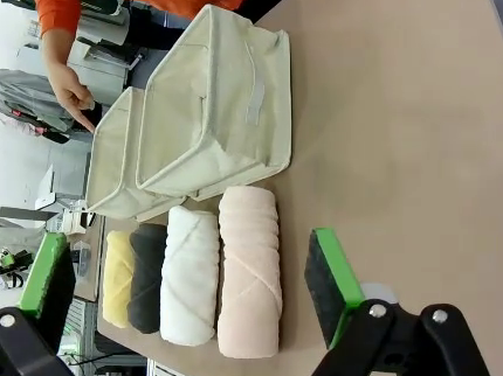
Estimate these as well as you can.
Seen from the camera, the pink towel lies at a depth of 19 inches.
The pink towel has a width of 3 inches.
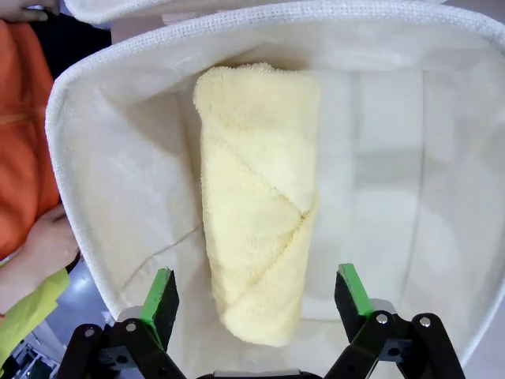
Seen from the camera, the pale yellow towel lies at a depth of 7 inches.
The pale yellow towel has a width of 3 inches.
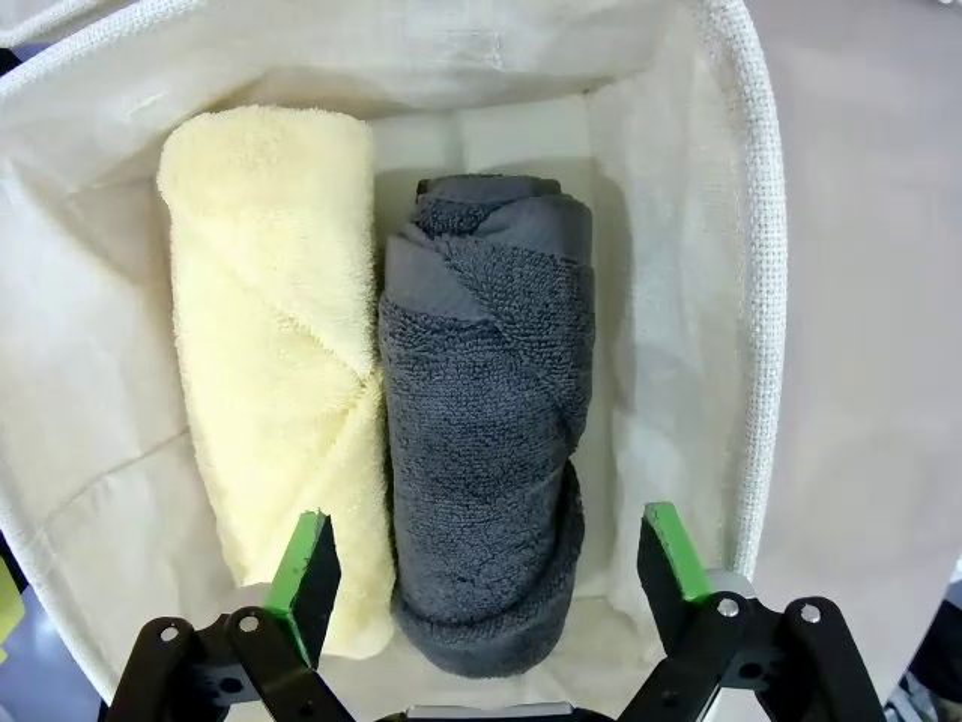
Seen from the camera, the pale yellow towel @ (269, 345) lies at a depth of 7 inches.
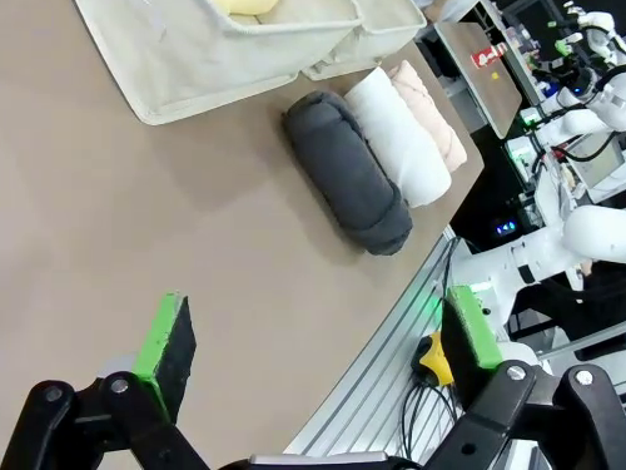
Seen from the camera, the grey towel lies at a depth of 20 inches.
